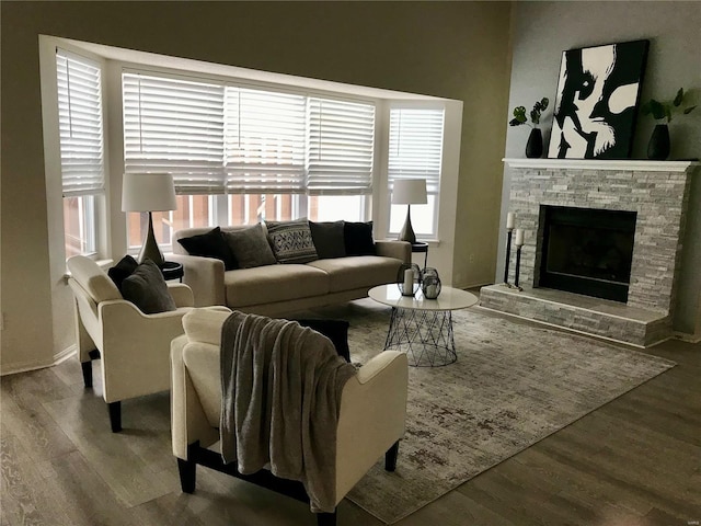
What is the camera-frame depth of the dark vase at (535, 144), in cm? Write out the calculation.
Opposite edges: (537, 127), (533, 158)
Actual size across the view ≈ 32.6 cm
Apparent size = √((537 - 533)² + (158 - 127)²) = 31 px
Focal length ≈ 570 px
Depth = focal length × actual size / apparent size = 570 × 32.6 / 31 = 599.4 cm
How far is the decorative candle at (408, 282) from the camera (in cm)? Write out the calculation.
Opposite edges: (408, 268), (408, 296)
Actual size across the view ≈ 21.7 cm
Apparent size = 296 - 268 = 28 px
Depth = focal length × actual size / apparent size = 570 × 21.7 / 28 = 441.8 cm
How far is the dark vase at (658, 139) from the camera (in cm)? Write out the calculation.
Opposite edges: (659, 123), (659, 160)
Actual size across the view ≈ 32.6 cm
Apparent size = 160 - 123 = 37 px
Depth = focal length × actual size / apparent size = 570 × 32.6 / 37 = 502.2 cm
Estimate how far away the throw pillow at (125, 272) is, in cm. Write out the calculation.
Opposite edges: (132, 256), (112, 281)
Actual size across the view ≈ 18.9 cm
Apparent size = √((132 - 112)² + (281 - 256)²) = 32 px
Depth = focal length × actual size / apparent size = 570 × 18.9 / 32 = 336.7 cm
